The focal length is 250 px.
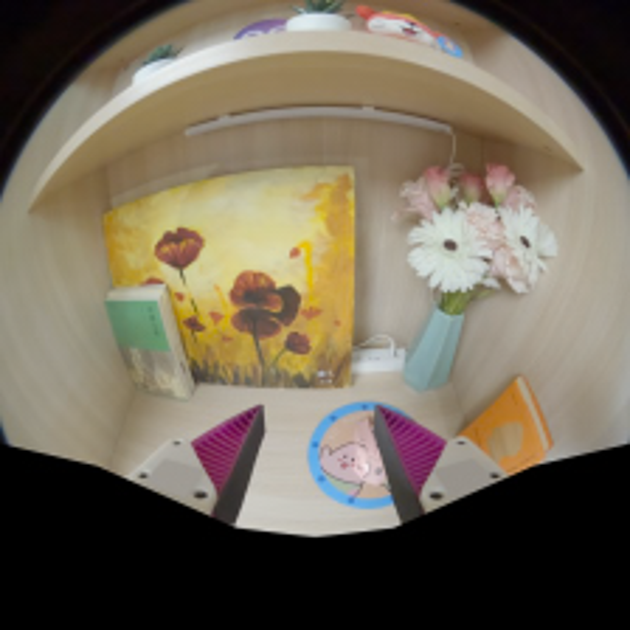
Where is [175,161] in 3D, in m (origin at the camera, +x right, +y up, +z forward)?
(-0.243, 0.265, 0.311)

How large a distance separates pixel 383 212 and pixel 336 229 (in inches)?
4.32

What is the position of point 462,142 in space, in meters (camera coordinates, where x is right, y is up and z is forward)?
(0.253, 0.296, 0.280)

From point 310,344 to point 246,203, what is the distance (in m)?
0.256

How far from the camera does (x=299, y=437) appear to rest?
0.404 metres

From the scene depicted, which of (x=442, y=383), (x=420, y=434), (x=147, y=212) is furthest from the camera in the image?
(x=442, y=383)

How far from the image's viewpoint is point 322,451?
0.378 metres

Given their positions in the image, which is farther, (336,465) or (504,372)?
(336,465)

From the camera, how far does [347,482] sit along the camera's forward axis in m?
0.330

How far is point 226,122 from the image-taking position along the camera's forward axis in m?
0.250

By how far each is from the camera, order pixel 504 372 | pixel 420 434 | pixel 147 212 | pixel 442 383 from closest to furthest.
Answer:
pixel 420 434 → pixel 504 372 → pixel 147 212 → pixel 442 383

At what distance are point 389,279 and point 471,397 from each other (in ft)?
0.952

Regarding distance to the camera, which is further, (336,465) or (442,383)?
(442,383)

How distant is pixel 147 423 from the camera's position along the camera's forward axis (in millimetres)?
397

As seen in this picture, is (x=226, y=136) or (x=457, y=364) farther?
(x=457, y=364)

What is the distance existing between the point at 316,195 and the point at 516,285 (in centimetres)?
29.9

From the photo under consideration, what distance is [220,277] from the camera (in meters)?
0.378

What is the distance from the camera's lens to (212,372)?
0.470 m

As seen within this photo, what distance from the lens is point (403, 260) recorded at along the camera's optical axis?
43.7 cm

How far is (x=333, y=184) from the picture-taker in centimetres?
30.9

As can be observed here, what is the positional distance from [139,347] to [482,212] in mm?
617

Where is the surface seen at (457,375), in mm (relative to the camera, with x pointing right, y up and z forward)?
(304, -132, 455)

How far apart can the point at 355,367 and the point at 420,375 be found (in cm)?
14.1
